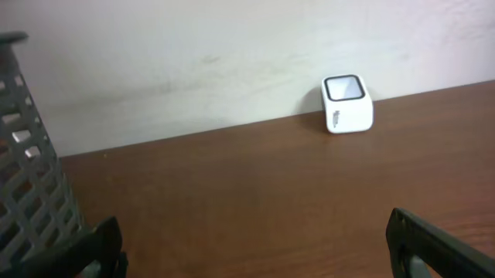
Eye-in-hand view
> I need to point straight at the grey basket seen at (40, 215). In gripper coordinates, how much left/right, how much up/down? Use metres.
left 0.215 m, then down 0.112 m
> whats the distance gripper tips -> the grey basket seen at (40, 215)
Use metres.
roughly 0.273 m
